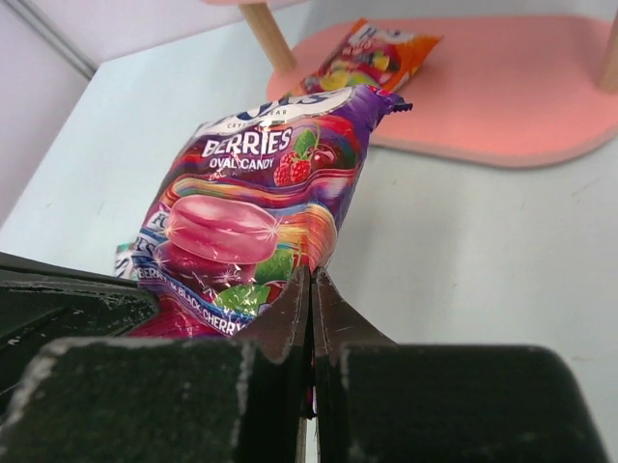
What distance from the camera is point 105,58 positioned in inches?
32.62

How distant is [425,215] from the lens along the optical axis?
0.35m

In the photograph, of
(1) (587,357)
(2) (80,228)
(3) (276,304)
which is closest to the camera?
(3) (276,304)

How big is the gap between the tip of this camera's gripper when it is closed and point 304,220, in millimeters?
20

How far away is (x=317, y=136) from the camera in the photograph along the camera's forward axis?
16.2cm

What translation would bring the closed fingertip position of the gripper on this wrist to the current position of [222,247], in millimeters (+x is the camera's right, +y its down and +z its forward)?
(-37, -8, 13)

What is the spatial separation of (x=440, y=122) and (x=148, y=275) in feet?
0.98

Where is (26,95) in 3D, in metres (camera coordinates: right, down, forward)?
(-0.564, -0.257, 0.743)

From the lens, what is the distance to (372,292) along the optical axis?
33.7cm

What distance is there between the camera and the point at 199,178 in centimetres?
18.1

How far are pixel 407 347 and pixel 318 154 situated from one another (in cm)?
13.1

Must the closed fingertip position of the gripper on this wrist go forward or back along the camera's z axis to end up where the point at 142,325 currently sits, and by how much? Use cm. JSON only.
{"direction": "forward", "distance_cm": 2.2}

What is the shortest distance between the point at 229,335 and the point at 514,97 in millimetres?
331

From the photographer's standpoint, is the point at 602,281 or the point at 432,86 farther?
the point at 432,86

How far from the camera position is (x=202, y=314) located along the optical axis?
6.35 inches

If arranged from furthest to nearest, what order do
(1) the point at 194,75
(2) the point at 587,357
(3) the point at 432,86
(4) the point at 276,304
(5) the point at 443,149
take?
1. (1) the point at 194,75
2. (3) the point at 432,86
3. (5) the point at 443,149
4. (2) the point at 587,357
5. (4) the point at 276,304

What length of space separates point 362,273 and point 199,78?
47.0 centimetres

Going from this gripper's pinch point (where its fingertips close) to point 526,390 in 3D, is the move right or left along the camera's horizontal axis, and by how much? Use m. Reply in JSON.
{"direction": "right", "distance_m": 0.019}

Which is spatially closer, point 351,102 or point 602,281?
point 351,102

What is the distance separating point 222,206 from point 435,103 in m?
0.28

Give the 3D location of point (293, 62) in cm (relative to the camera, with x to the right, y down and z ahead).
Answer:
(-2.4, -21.4, 49.1)

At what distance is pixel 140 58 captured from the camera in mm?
767

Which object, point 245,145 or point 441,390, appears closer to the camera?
point 441,390

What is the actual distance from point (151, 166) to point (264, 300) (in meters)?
0.49

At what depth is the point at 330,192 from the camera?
15.2 cm

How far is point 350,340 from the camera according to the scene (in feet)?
0.26

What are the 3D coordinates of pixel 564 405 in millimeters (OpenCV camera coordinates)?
(21, 15, 30)
